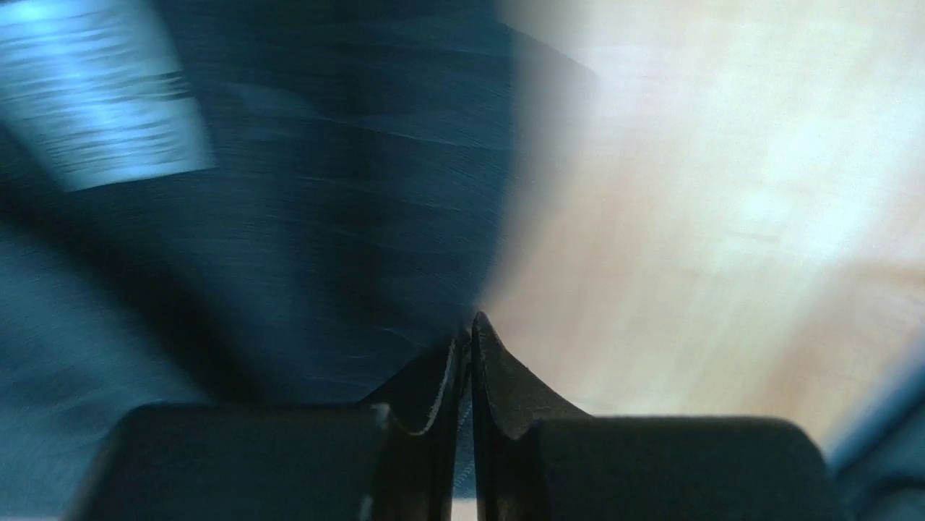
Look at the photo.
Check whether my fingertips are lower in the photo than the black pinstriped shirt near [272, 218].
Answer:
yes
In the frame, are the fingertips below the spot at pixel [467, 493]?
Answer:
no
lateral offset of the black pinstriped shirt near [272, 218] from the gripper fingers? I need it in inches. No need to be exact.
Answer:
2 in left
